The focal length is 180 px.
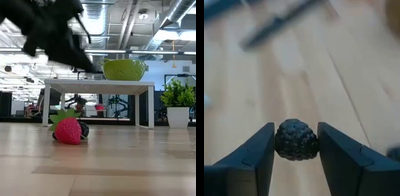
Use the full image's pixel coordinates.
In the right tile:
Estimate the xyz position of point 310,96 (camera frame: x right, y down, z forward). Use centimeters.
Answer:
(1.2, -0.3, 26.2)

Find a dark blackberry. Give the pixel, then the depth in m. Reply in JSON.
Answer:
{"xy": [295, 140], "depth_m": 0.095}

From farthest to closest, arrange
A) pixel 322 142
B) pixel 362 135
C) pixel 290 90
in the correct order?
1. pixel 290 90
2. pixel 362 135
3. pixel 322 142

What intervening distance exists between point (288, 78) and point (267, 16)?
0.195 metres

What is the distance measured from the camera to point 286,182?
21.2cm

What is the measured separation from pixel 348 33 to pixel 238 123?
0.762 ft

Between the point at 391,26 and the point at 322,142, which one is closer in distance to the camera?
the point at 322,142

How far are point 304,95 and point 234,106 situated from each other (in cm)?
12.6

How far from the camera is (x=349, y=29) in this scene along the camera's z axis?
1.000ft

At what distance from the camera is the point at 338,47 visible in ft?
0.959

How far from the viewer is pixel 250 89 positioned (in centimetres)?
30.2

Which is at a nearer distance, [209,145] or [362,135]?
[362,135]

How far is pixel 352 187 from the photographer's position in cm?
6.7

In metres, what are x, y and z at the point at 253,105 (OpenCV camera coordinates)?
(-0.081, 0.013, 0.284)

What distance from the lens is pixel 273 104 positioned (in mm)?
273

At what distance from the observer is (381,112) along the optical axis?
22.4cm

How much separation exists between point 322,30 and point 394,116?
19.2cm

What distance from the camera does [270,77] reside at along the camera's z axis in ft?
0.996
